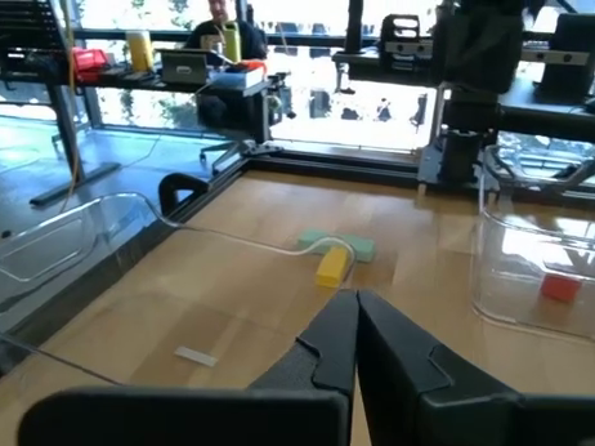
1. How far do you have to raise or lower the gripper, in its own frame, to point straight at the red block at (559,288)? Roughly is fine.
Move the gripper 13 centimetres down.
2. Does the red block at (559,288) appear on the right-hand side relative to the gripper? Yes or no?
Yes.
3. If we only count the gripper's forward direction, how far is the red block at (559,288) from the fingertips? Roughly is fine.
27 centimetres.
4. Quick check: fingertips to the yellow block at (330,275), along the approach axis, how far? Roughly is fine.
32 centimetres.
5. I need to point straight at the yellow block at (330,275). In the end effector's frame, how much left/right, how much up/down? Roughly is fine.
1 centimetre right and 14 centimetres down.
